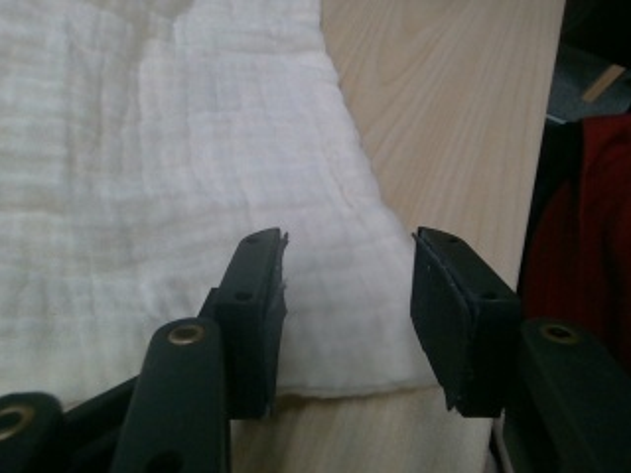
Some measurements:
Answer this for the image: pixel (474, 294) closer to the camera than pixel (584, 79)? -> yes
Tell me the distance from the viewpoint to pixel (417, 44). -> around 0.204 metres
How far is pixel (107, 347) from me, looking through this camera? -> around 0.109 metres
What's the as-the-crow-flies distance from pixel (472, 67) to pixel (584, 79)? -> around 1.473 metres
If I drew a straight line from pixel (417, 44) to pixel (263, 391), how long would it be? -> around 0.186 metres
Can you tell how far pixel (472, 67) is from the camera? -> around 0.203 metres
